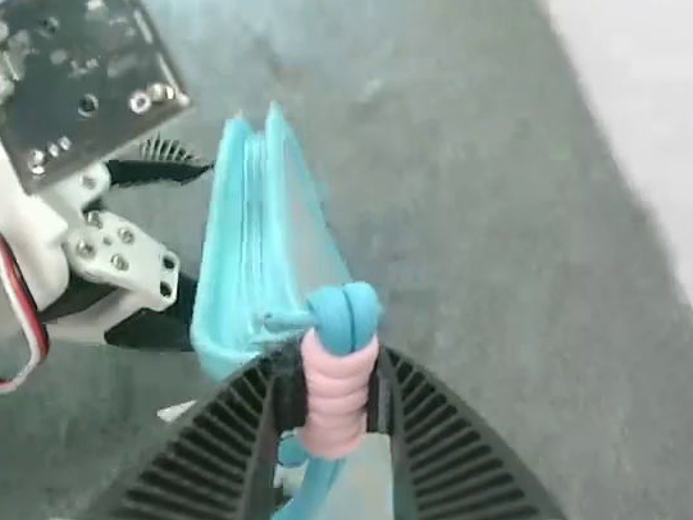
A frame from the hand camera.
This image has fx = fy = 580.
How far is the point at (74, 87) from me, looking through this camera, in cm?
Roughly 12.6 cm
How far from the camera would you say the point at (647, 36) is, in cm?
Roughly 41.9 cm
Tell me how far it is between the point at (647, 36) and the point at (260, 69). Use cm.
Roughly 28.5 cm
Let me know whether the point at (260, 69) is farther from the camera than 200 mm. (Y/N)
Y
